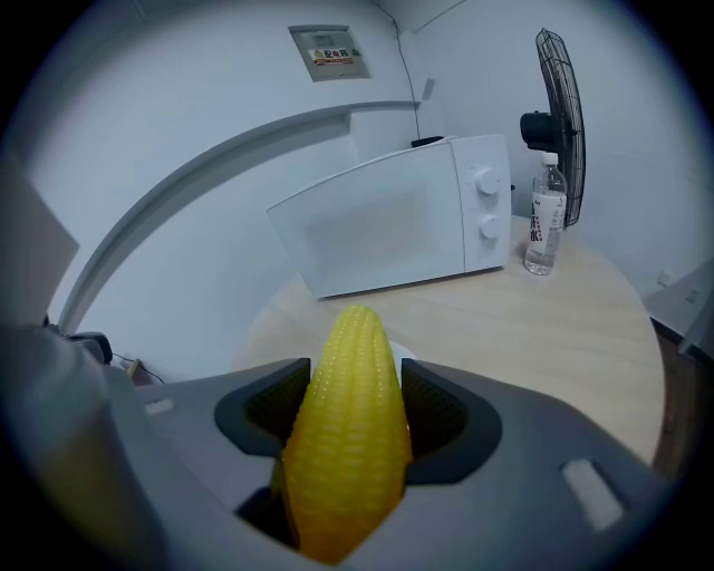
If you stretched a string from point (279,274) straight to the cob at (348,424), how long would it be?
=> approximately 117.0 centimeters
If you stretched a string from point (504,327) straight to point (401,190), how long would it be?
=> approximately 27.0 centimeters
If you stretched a string from point (315,228) straight to point (336,215), how long would it be?
=> approximately 5.2 centimeters
If you stretched a string from point (444,375) straight to point (335,293), how long would it be?
=> approximately 35.8 centimeters
depth from camera for the cob at (348,424)
=> approximately 5.7 centimeters
Tell me the depth offset from point (401,190) to point (335,293).
=> approximately 15.8 centimeters
